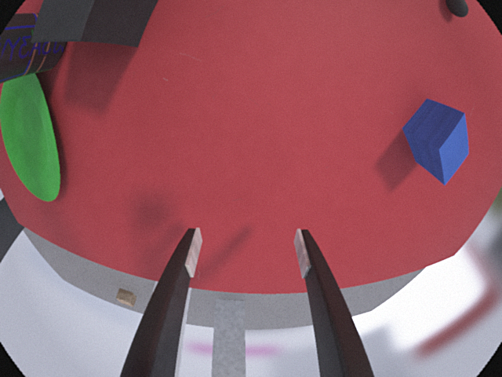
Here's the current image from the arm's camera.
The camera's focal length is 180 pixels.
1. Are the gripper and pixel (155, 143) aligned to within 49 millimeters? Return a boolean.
false
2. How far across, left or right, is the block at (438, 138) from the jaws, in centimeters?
13.8 centimeters right
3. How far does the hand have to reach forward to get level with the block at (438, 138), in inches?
0.4 inches
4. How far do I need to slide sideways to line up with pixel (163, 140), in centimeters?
6.1 centimeters left
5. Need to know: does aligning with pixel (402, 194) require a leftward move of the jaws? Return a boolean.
false
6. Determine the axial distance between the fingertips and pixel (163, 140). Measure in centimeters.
4.4 centimeters
